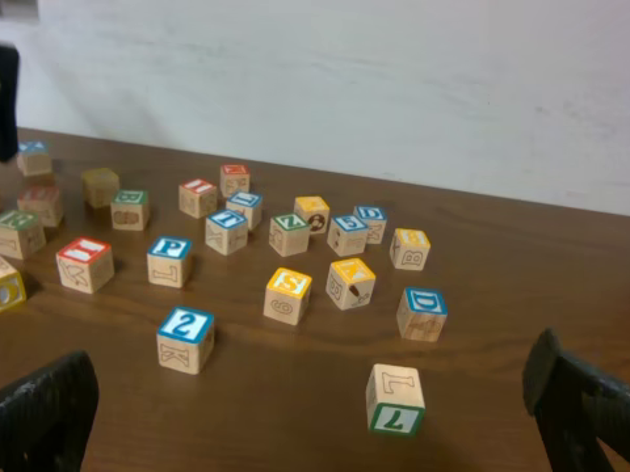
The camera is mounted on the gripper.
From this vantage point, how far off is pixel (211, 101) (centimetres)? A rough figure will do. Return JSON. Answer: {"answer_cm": 58}
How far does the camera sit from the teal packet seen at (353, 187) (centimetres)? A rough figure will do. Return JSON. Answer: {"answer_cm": null}
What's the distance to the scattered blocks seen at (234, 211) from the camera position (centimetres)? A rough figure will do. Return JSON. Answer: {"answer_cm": 42}
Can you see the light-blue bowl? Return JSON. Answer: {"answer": false}
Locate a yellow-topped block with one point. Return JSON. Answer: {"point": [288, 291]}
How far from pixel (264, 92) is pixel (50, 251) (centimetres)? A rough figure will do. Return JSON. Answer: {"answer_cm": 33}
